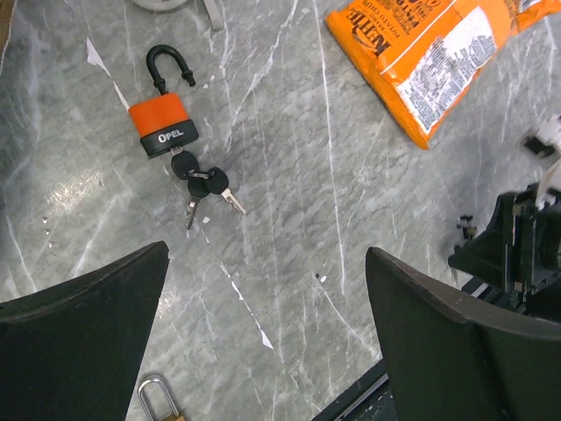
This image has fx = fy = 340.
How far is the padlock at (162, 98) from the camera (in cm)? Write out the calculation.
Actual span ~ 8.0 cm
Edges: (146, 57), (182, 145)
Apparent span = sqrt((182 - 146)**2 + (145 - 57)**2) = 95 px
Distance = focal length * actual span / apparent span = 340 * 8.0 / 95 = 28.6 cm
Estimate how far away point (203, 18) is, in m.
0.306
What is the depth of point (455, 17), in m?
0.374
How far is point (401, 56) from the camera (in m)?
0.349
